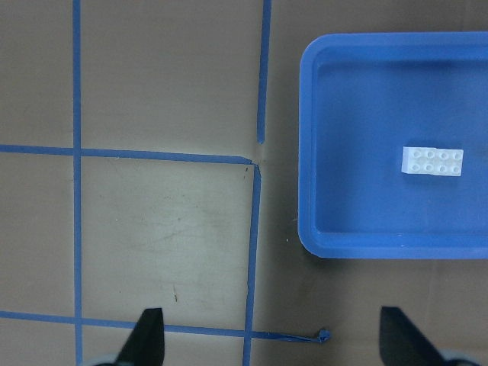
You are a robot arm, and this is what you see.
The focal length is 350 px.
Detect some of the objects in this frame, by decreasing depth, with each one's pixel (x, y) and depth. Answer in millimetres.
- blue plastic tray: [364, 97], 441 mm
- white toy brick: [431, 161], 428 mm

